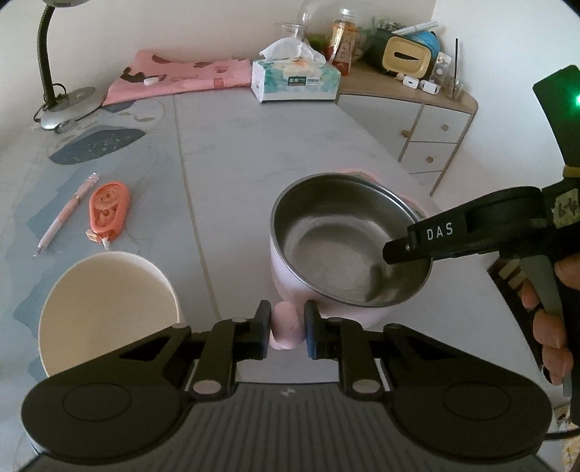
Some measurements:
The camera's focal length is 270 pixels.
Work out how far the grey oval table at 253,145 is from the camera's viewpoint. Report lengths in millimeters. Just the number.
377
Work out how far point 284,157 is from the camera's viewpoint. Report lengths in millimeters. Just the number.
366
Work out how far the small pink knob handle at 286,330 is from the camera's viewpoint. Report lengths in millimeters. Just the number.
131
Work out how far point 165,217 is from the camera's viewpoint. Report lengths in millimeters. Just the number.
272
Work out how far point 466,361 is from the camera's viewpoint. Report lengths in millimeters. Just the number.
61
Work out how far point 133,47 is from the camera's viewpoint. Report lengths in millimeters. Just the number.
520
